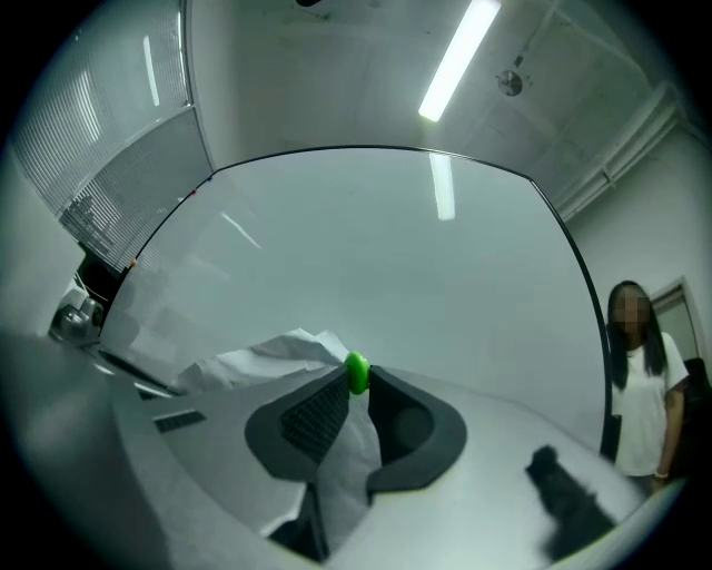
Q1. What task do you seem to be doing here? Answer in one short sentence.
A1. I seem to be handling a small green object near the whiteboard with my gripper.

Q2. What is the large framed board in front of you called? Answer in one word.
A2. Whiteboard

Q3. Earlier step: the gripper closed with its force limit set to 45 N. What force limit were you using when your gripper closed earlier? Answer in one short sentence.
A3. The force limit was 45 N.

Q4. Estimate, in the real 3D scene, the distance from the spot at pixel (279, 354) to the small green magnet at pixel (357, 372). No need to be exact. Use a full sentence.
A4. Taking depth into account, the spot at pixel (279, 354) and the small green magnet at pixel (357, 372) are 3 inches apart.

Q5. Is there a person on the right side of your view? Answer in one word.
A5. Yes

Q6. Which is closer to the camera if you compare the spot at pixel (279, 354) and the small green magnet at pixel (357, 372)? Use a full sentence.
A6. Between the spot at pixel (279, 354) and the small green magnet at pixel (357, 372), the lens is nearest to the small green magnet.

